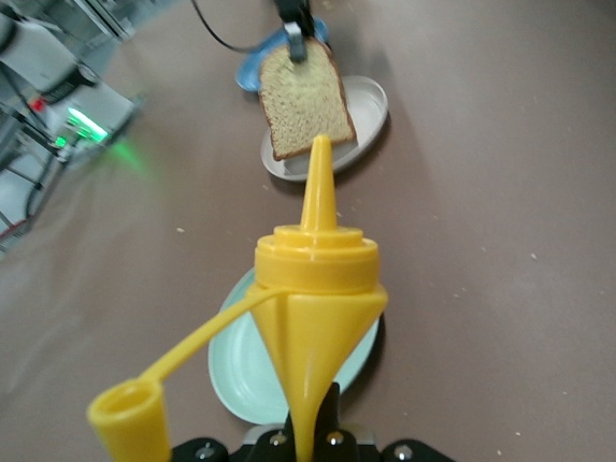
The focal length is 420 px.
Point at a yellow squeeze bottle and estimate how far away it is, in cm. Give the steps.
Location: (324, 263)
Edges: (262, 336), (383, 307)
Apparent size = √((383 - 262)² + (336 - 307)²) = 124 px
True size ≈ 3.6 cm
Distance = focal length × true size / apparent size = 420 × 3.6 / 124 = 12.2 cm
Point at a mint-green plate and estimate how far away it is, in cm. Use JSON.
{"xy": [244, 379], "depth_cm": 42.7}
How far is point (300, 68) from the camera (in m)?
0.538
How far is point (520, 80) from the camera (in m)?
0.511
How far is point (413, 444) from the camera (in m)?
0.111
